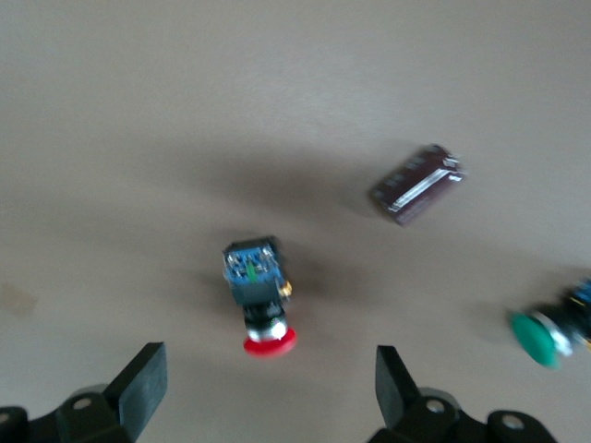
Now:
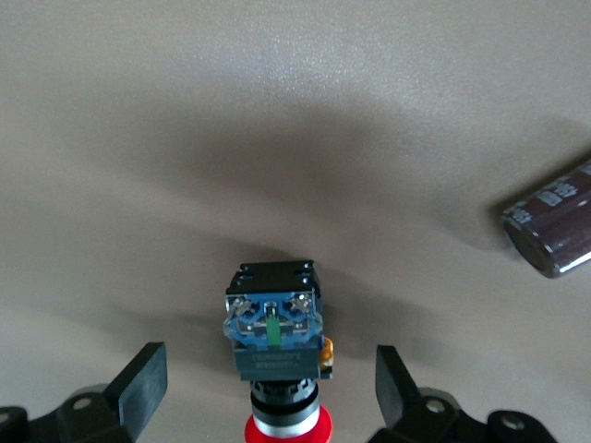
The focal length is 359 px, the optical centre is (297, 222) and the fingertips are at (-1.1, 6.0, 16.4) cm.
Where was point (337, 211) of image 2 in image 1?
[282, 204]
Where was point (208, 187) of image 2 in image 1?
[207, 196]
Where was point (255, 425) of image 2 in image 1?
[248, 336]
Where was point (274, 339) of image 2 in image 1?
[252, 278]
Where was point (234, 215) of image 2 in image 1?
[224, 212]
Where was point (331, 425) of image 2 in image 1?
[295, 335]
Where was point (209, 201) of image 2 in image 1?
[209, 204]
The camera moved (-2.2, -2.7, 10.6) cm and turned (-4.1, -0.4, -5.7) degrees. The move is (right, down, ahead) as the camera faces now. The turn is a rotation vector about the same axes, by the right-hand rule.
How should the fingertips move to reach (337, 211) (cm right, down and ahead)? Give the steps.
Same point in image 1: (282, 204)
Lens distortion: small
Corrected for the turn = (282, 204) rotated by (4.1, 0.4, 5.7) degrees = (288, 177)
Shift in x = 288 - 337 = -49 px
Pixels from centre = 288 - 297 = -9 px
Depth = (focal length · move right - pixels from centre · move ahead) / shift = (359 · (-2.2) - (-9) · 10.6) / (-49) = (-789.8 - (-95.4)) / (-49) = -694.4 / (-49) = 14.2 cm
Right of the camera = (x - centre x) · depth / focal length = (337 - 297) · 14.2 / 359 = 1.6 cm
Down from the camera = (y - centre y) · depth / focal length = (211 - 222) · 14.2 / 359 = -0.4 cm
Offset = (right, down, depth) - fingertips = (1.6, -0.4, 14.2) - (-1.1, 6.0, 16.4) = (2.7, -6.4, -2.2) cm
If I closed now, would that point be between the fingertips? no
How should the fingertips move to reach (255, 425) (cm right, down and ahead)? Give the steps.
Same point in image 1: (248, 336)
Lens distortion: small
Corrected for the turn = (248, 336) rotated by (4.1, 0.4, 5.7) degrees = (242, 303)
Shift in y = 303 - 425 = -122 px
Pixels from centre = 303 - 222 = 81 px
Depth = (focal length · move down - pixels from centre · move ahead) / shift = (359 · (-2.7) - 81 · 10.6) / (-122) = (-969.3 - 858.6) / (-122) = -1827.9 / (-122) = 15.0 cm
Right of the camera = (x - centre x) · depth / focal length = (255 - 297) · 15.0 / 359 = -1.8 cm
Down from the camera = (y - centre y) · depth / focal length = (425 - 222) · 15.0 / 359 = 8.5 cm
Offset = (right, down, depth) - fingertips = (-1.8, 8.5, 15.0) - (-1.1, 6.0, 16.4) = (-0.7, 2.5, -1.4) cm
If I closed now, would that point be between the fingertips? no
